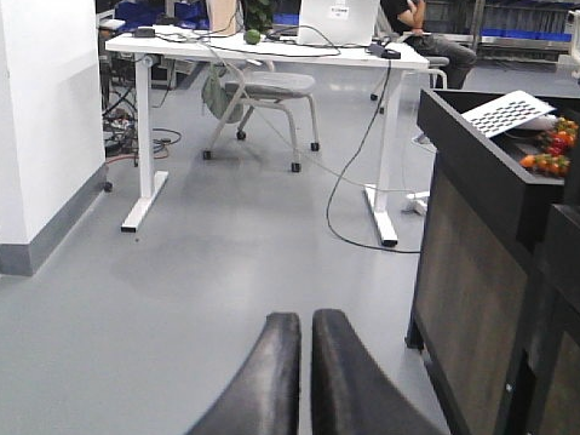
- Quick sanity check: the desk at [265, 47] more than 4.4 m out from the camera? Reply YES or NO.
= NO.
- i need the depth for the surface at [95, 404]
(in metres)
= 1.53
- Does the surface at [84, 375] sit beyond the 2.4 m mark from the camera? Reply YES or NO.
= NO.
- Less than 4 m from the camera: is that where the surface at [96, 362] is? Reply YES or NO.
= YES.
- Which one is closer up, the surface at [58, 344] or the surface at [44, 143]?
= surface at [58, 344]
